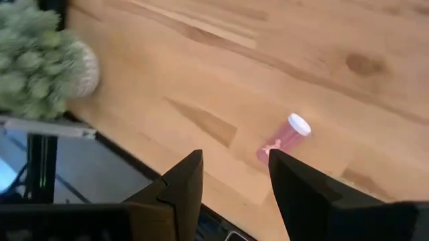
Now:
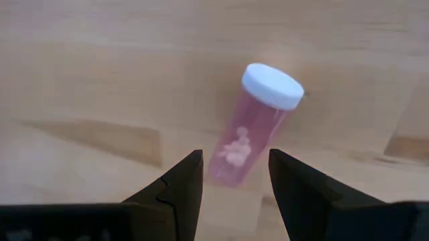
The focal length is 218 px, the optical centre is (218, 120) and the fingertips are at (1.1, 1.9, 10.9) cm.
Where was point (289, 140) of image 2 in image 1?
[299, 152]
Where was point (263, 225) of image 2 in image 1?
[268, 202]
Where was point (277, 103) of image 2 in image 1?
[300, 132]
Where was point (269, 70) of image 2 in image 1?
[299, 117]
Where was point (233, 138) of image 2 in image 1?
[272, 143]
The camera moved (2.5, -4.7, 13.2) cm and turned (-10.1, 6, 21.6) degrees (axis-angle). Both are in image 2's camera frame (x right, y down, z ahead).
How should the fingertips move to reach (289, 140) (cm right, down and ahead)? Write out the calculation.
In image 1: (299, 152)
Lens distortion: small
Corrected for the turn = (299, 152) rotated by (10.1, -6, -21.6) degrees = (273, 87)
Disparity in y = 87 - 140 = -53 px
Pixels from centre = 87 - 120 = -33 px
Depth = (focal length * move down - pixels from centre * move ahead) / disparity = (218 * (-4.7) - (-33) * 13.2) / (-53) = (-1024.6 - (-435.6)) / (-53) = -589 / (-53) = 11.1 cm
Right of the camera = (x - centre x) * depth / focal length = (289 - 218) * 11.1 / 218 = 3.6 cm
Down from the camera = (y - centre y) * depth / focal length = (140 - 120) * 11.1 / 218 = 1.0 cm
Offset = (right, down, depth) - fingertips = (3.6, 1.0, 11.1) - (1.1, 1.9, 10.9) = (2.5, -0.9, 0.2) cm
Is that point where the fingertips would close? maybe
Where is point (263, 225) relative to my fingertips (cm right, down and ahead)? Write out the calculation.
In image 1: (268, 202)
Lens distortion: small
Corrected for the turn = (268, 202) rotated by (10.1, -6, -21.6) degrees = (261, 142)
Disparity in y = 142 - 225 = -83 px
Pixels from centre = 142 - 120 = 22 px
Depth = (focal length * move down - pixels from centre * move ahead) / disparity = (218 * (-4.7) - 22 * 13.2) / (-83) = (-1024.6 - 290.4) / (-83) = -1315 / (-83) = 15.8 cm
Right of the camera = (x - centre x) * depth / focal length = (263 - 218) * 15.8 / 218 = 3.3 cm
Down from the camera = (y - centre y) * depth / focal length = (225 - 120) * 15.8 / 218 = 7.6 cm
Offset = (right, down, depth) - fingertips = (3.3, 7.6, 15.8) - (1.1, 1.9, 10.9) = (2.2, 5.7, 4.9) cm
Is that point where the fingertips would close? no
